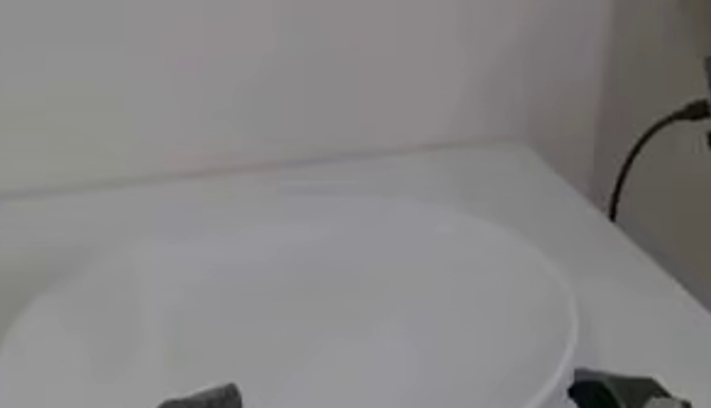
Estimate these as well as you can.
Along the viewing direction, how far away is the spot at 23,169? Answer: about 75.6 centimeters
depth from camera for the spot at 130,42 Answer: about 72.7 centimeters
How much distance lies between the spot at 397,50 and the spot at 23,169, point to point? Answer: about 36.7 centimeters
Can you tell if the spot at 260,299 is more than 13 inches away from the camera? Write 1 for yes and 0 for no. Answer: 1
